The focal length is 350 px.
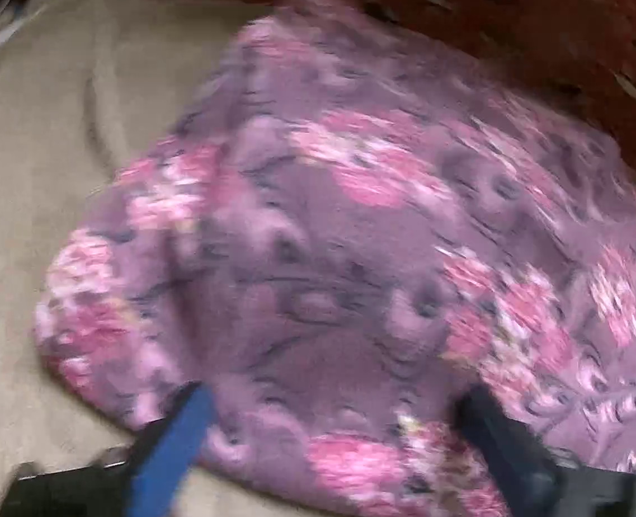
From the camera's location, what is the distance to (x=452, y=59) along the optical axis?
0.210 m

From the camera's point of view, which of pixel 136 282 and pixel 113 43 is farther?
pixel 113 43

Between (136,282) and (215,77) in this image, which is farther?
(215,77)

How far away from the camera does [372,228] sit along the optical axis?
122 millimetres

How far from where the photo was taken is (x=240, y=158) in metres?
0.130

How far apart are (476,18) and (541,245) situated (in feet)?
0.692

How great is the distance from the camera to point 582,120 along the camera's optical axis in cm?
22.0

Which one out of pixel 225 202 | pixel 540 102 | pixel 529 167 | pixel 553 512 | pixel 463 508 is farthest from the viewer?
pixel 540 102

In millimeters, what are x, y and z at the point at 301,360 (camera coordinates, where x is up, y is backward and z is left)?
(-30, -100, 5)

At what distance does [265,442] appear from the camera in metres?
0.089

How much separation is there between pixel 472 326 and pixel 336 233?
0.192 ft

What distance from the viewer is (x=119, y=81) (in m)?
0.155

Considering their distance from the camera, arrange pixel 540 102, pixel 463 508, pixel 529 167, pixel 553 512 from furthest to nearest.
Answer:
1. pixel 540 102
2. pixel 529 167
3. pixel 463 508
4. pixel 553 512

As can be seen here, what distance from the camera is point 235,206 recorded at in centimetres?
12.0

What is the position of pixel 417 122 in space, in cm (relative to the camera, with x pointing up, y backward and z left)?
(6.8, -15.6, -4.7)

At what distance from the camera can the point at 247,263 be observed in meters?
0.112

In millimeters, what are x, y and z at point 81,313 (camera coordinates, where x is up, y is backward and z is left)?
(-16, -97, 82)

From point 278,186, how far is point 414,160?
6.0cm

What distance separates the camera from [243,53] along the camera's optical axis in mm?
164

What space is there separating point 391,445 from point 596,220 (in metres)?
0.178

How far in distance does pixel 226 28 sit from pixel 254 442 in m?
0.237

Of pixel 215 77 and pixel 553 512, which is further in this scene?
pixel 215 77

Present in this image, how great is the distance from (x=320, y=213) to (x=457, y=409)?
0.271 ft
